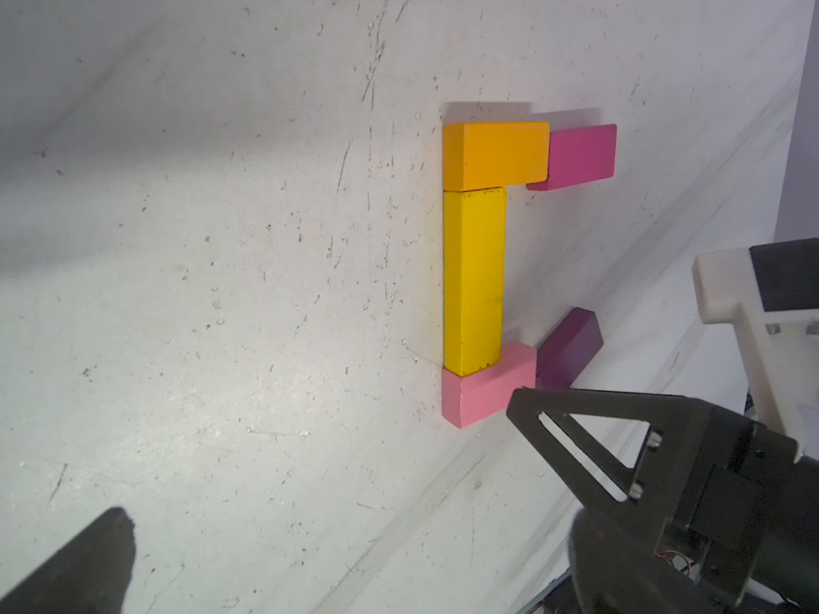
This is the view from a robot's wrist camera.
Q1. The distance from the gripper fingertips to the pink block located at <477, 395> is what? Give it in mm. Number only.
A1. 160

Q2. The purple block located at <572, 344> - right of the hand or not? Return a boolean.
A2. true

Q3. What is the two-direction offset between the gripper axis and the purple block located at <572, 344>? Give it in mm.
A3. right 137 and down 68

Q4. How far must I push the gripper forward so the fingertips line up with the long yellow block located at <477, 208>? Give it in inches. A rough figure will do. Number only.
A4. 6

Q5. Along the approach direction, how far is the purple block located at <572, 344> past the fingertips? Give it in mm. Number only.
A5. 170

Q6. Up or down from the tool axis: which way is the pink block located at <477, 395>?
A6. down

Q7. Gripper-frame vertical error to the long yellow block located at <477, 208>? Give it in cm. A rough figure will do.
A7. up 2

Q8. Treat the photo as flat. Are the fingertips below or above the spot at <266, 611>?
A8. above

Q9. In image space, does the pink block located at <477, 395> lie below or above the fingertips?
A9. above

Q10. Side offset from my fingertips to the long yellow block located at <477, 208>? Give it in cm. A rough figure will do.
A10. right 6

